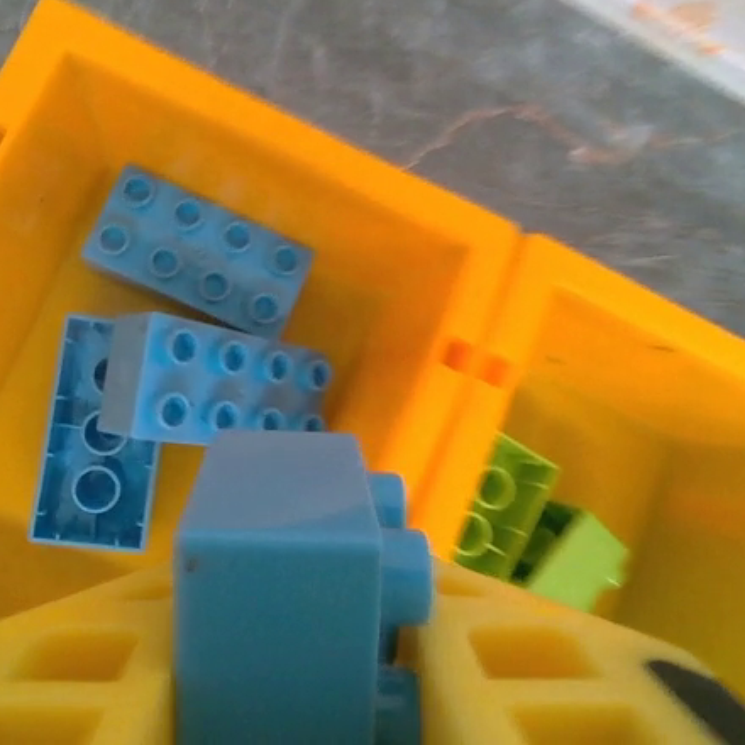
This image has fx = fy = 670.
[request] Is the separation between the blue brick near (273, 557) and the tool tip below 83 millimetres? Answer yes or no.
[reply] yes
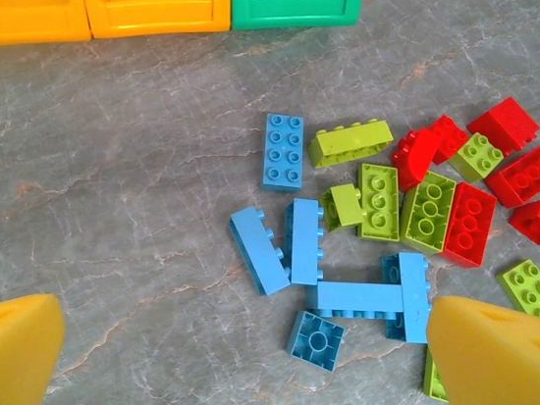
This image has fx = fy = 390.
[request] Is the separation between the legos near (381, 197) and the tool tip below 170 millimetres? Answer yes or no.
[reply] no
